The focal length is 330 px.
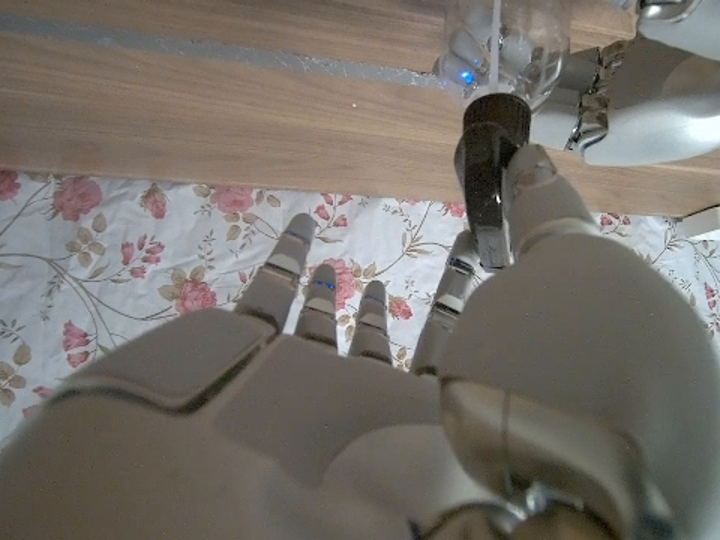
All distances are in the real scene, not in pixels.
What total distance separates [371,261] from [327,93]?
0.270 meters

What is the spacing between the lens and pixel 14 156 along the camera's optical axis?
493 mm

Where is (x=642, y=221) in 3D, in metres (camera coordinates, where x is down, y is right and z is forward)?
(-0.097, 0.602, 0.633)

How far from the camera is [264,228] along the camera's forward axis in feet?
1.835

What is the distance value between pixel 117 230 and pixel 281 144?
283mm

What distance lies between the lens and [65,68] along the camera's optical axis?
1.118ft

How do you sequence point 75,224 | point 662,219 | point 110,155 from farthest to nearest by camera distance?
point 662,219 > point 75,224 > point 110,155

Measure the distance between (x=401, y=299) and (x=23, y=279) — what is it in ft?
1.707

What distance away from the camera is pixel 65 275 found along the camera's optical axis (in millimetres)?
523

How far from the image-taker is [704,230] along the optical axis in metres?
0.596

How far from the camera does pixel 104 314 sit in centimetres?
52.1

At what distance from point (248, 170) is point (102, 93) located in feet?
0.546

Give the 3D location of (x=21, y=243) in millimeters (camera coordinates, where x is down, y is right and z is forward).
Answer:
(-31, -449, 523)

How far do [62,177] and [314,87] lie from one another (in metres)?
0.423

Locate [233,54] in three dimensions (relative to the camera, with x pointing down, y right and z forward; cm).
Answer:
(-17.2, -10.6, 31.4)

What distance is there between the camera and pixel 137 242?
21.21 inches

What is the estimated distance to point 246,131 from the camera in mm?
418

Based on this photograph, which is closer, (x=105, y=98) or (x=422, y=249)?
(x=105, y=98)

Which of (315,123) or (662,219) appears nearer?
(315,123)

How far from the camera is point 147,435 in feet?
0.171

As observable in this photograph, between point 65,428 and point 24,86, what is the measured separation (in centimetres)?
44.9

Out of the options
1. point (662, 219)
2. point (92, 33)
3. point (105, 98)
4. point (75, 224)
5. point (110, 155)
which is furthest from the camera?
point (662, 219)

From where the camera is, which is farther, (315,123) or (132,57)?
(315,123)
